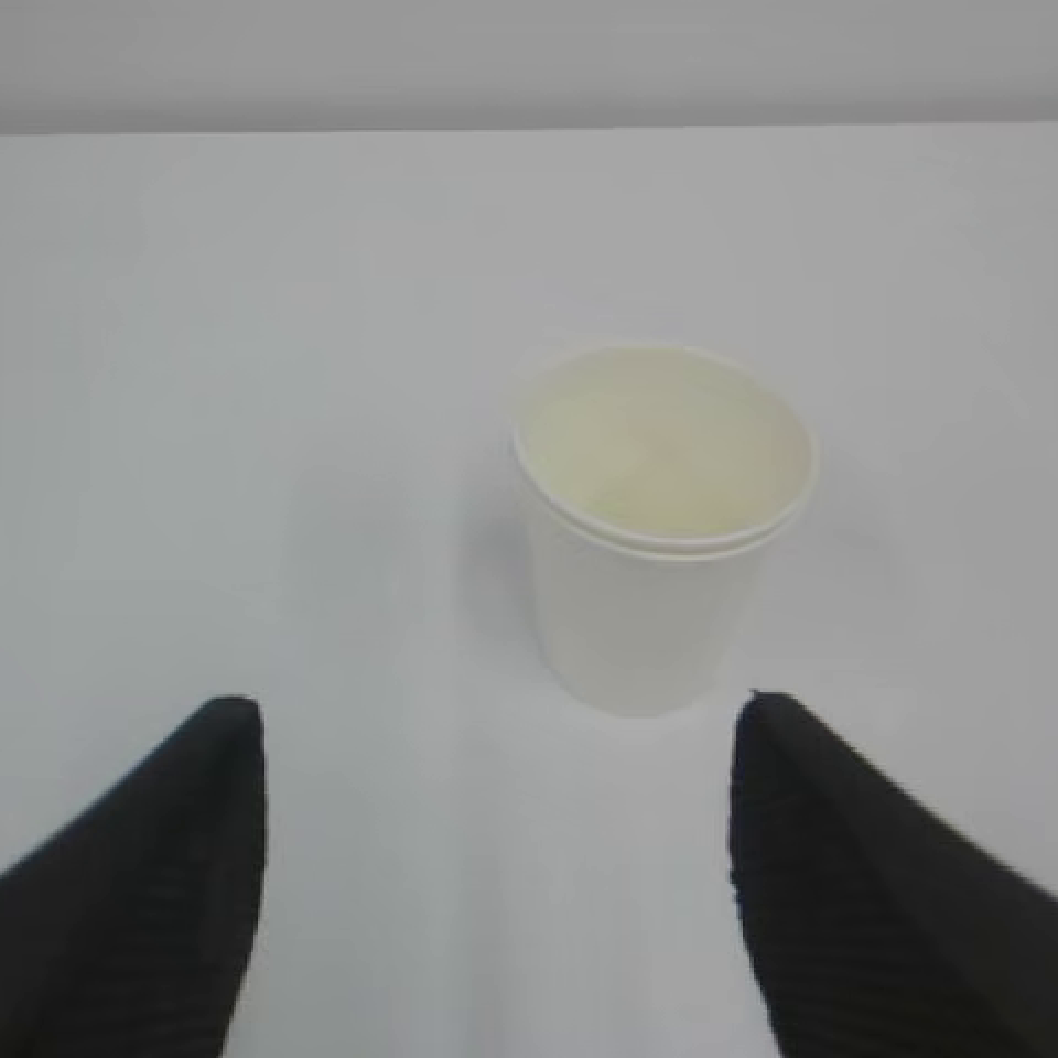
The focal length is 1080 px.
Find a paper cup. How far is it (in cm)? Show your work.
Position in the image: (664, 463)
Opposite edges: (650, 346), (699, 693)
Size in pixels = sqrt((699 - 650)^2 + (693 - 346)^2) = 350 px
Physical size: about 9.5 cm
Distance = focal length * physical size / size in pixels = 1080 * 9.5 / 350 = 29.3 cm
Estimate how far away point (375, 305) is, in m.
0.440
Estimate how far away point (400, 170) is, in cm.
51.5
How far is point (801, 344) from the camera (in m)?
0.418
